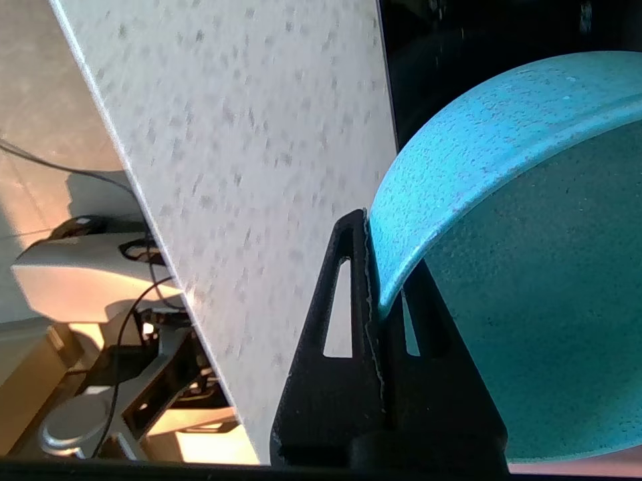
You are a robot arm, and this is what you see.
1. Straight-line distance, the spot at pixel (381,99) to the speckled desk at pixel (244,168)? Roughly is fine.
6 centimeters
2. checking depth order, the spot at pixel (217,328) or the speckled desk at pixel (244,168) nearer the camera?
the speckled desk at pixel (244,168)
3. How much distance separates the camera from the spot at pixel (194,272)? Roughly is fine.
19 centimeters
